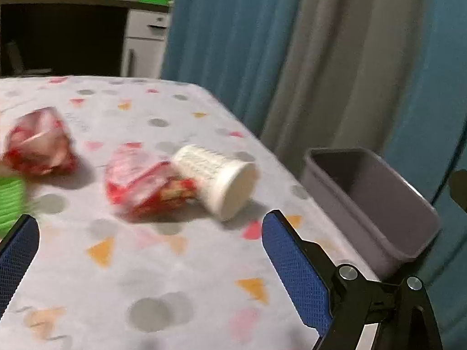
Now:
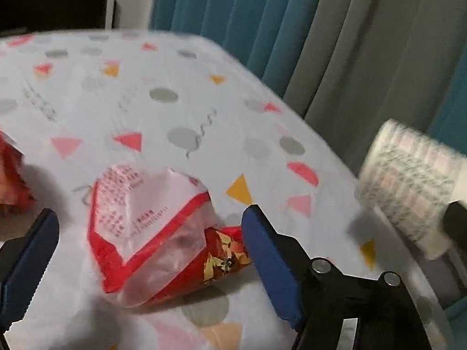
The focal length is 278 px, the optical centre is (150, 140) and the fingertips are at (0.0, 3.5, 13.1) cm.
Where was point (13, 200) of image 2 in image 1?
[67, 164]
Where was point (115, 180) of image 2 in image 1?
[122, 153]
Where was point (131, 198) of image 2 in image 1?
[130, 160]
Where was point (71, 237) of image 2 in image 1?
[95, 187]
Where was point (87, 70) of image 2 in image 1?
[107, 104]
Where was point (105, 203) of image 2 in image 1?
[116, 165]
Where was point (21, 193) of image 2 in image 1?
[71, 161]
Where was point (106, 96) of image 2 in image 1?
[119, 121]
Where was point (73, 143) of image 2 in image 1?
[98, 144]
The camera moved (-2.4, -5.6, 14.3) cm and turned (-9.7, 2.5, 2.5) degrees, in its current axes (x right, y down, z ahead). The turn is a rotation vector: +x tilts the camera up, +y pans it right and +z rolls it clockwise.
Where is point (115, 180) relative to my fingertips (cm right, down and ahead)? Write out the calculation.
Same point in image 1: (122, 153)
Lens distortion: small
Without the rotation = (122, 153) rotated by (9.7, -2.5, -2.5) degrees = (109, 107)
Shift in y = 107 - 180 = -73 px
Pixels from centre = 107 - 140 = -33 px
Depth = (focal length × move down - pixels from centre × move ahead) / shift = (278 × (-5.6) - (-33) × 14.3) / (-73) = (-1556.8 - (-471.9)) / (-73) = -1084.9 / (-73) = 14.9 cm
Right of the camera = (x - centre x) × depth / focal length = (115 - 150) × 14.9 / 278 = -1.9 cm
Down from the camera = (y - centre y) × depth / focal length = (180 - 140) × 14.9 / 278 = 2.1 cm
From the fingertips = (right, down, depth) - fingertips = (-1.9, 2.1, 14.9) - (0.0, 3.5, 13.1) = (-1.9, -1.4, 1.8) cm
If I closed now, would that point be between the fingertips? no
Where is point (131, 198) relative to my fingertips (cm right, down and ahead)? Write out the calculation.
Same point in image 1: (130, 160)
Lens distortion: small
Without the rotation = (130, 160) rotated by (9.7, -2.5, -2.5) degrees = (118, 114)
Shift in y = 114 - 198 = -84 px
Pixels from centre = 114 - 140 = -26 px
Depth = (focal length × move down - pixels from centre × move ahead) / shift = (278 × (-5.6) - (-26) × 14.3) / (-84) = (-1556.8 - (-371.8)) / (-84) = -1185 / (-84) = 14.1 cm
Right of the camera = (x - centre x) × depth / focal length = (131 - 150) × 14.1 / 278 = -1.0 cm
Down from the camera = (y - centre y) × depth / focal length = (198 - 140) × 14.1 / 278 = 2.9 cm
From the fingertips = (right, down, depth) - fingertips = (-1.0, 2.9, 14.1) - (0.0, 3.5, 13.1) = (-1.0, -0.6, 1.0) cm
If I closed now, would that point be between the fingertips? maybe
